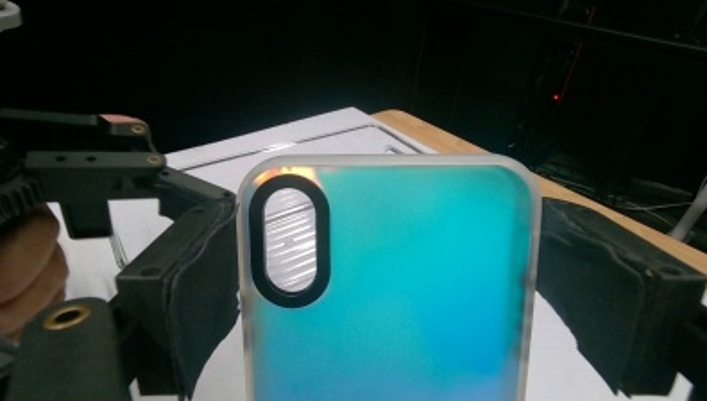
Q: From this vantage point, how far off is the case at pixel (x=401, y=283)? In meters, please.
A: 0.080 m
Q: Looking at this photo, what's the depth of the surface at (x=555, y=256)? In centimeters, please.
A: 8.2 cm
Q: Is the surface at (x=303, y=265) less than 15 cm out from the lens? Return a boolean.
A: true
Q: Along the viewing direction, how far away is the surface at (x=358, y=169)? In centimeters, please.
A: 7.9 cm
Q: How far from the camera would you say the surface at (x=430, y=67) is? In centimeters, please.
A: 152.5 cm
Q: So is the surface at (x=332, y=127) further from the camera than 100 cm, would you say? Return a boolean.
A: false
